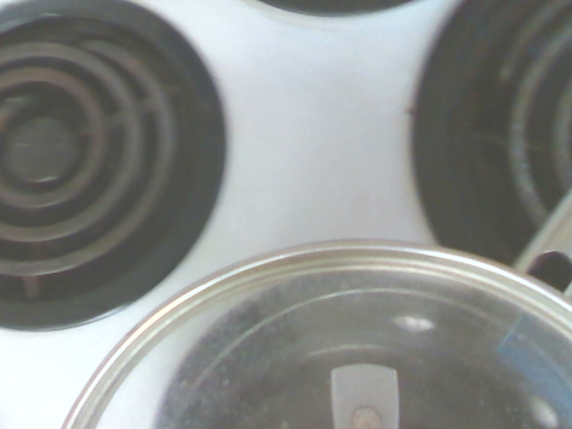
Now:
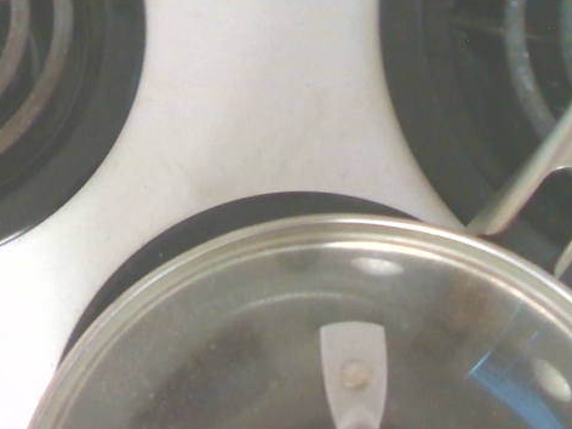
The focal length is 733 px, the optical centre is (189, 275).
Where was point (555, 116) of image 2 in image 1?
[549, 210]
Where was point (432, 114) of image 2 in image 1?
[453, 211]
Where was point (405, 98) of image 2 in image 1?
[431, 199]
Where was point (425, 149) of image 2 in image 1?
[449, 238]
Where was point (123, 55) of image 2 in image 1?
[209, 168]
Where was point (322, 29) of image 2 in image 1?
[364, 146]
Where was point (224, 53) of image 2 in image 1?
[287, 165]
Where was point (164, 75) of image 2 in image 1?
[240, 182]
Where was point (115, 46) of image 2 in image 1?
[203, 161]
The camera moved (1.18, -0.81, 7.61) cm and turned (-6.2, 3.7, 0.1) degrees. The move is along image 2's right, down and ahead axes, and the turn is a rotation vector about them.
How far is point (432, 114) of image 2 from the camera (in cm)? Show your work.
In image 1: (453, 211)
Lens distortion: small
Corrected for the turn = (453, 211) rotated by (6.2, -3.7, -0.1) degrees = (404, 132)
Disparity in x = 404 − 432 = -28 px
Pixels from centre = 404 − 189 = 215 px
Depth = (focal length × move right − pixels from centre × move ahead) / disparity = (733 × 1.18 − 215 × 7.61) / (-28) = (864.94 − 1636.15) / (-28) = -771.21 / (-28) = 27.5 cm
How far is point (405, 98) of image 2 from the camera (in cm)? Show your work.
In image 1: (431, 199)
Lens distortion: small
Corrected for the turn = (431, 199) rotated by (6.2, -3.7, -0.1) degrees = (383, 119)
Disparity in x = 383 − 405 = -22 px
Pixels from centre = 383 − 189 = 194 px
Depth = (focal length × move right − pixels from centre × move ahead) / disparity = (733 × 1.18 − 194 × 7.61) / (-22) = (864.94 − 1476.34) / (-22) = -611.4 / (-22) = 27.8 cm
